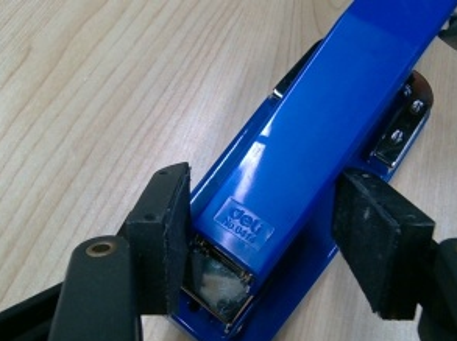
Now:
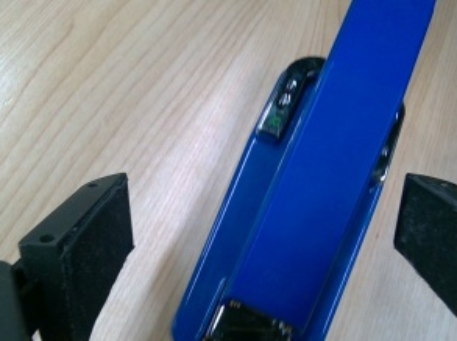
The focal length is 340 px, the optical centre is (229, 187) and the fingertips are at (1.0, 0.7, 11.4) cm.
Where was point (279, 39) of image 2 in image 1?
[255, 44]
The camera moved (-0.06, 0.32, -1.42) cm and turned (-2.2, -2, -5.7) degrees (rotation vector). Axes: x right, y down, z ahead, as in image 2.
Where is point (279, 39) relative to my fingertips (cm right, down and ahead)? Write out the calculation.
Match in image 1: (255, 44)
Lens distortion: small
Without the rotation = (255, 44) rotated by (2.2, 2, 5.7) degrees = (283, 32)
Shift in y = 32 − 39 = -7 px, too small to triangulate
Depth by eye ≈ 17.2 cm
Right of the camera = (x − centre x) × depth / focal length = (279 − 229) × 17.2 / 340 = 2.5 cm
Down from the camera = (y − centre y) × depth / focal length = (39 − 187) × 17.2 / 340 = -7.5 cm
From the fingertips = (right, down, depth) − fingertips = (2.5, -7.5, 17.2) − (1.0, 0.7, 11.4) = (1.5, -8.2, 5.8) cm
Between the fingers? no
